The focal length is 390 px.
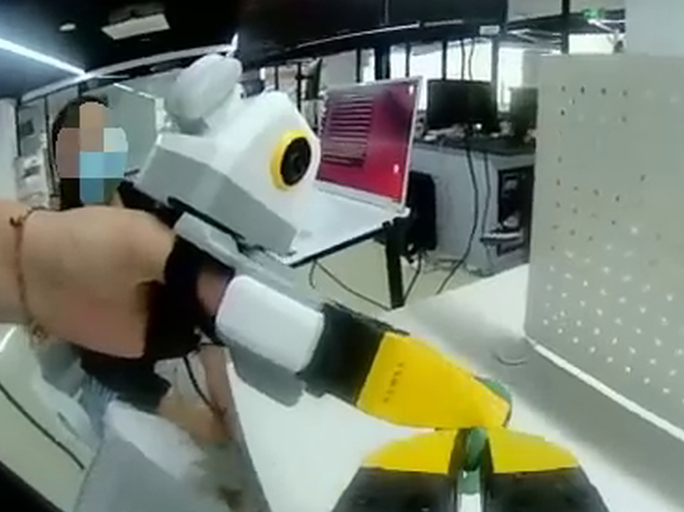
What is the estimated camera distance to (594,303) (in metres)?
0.354

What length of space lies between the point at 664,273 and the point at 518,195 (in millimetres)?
2114

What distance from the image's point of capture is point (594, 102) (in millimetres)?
297

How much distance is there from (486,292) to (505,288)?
1.37 inches

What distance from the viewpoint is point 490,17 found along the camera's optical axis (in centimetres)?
46.3

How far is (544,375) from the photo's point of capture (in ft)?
1.365

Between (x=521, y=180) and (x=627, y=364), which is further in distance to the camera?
(x=521, y=180)

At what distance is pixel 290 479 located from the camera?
13.57 inches

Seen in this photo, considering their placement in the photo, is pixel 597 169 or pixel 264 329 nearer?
pixel 264 329

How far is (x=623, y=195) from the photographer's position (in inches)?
11.47

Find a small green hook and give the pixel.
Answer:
[475, 442]

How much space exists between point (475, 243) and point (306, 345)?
2.423 m

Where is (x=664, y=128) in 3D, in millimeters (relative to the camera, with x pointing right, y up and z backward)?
(260, 110, -232)

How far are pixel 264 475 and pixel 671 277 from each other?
1.435ft

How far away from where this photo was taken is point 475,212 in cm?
231.7

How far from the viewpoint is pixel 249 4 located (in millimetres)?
734

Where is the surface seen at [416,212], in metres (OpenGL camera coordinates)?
(0.511, 0.302, -2.676)

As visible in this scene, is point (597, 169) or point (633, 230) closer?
point (633, 230)
